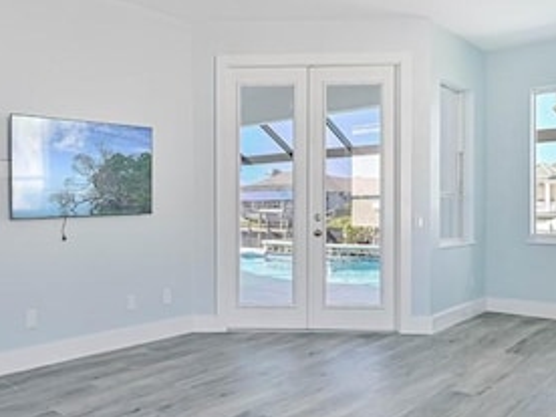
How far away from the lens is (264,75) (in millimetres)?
5449

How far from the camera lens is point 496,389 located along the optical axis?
4134 mm

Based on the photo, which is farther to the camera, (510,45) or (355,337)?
(510,45)

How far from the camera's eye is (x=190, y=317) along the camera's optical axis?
17.1 feet

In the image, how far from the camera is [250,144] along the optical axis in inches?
216

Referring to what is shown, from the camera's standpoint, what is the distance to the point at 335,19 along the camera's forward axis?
17.9ft

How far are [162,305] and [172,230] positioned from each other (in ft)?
2.27

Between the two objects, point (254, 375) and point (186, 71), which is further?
point (186, 71)

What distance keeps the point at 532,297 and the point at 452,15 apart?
322 centimetres

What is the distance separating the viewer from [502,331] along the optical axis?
5.98 m

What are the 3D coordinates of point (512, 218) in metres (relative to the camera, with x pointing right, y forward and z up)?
(2.47, 6.96, -0.11)

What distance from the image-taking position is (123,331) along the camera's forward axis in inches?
180

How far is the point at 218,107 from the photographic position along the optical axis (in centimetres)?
532

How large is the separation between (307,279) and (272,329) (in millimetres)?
585

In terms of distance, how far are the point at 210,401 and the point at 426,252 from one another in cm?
300

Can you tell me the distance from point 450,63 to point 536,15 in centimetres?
79

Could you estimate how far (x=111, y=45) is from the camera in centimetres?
452

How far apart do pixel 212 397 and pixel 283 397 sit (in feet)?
1.46

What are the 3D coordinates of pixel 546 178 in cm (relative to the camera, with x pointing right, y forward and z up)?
(277, 688, 33)

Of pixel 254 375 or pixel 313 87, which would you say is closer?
pixel 254 375

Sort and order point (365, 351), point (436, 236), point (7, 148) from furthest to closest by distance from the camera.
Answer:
point (436, 236)
point (365, 351)
point (7, 148)

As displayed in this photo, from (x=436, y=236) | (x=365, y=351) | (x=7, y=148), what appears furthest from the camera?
(x=436, y=236)

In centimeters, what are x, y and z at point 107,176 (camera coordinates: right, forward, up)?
(-142, 439, 27)
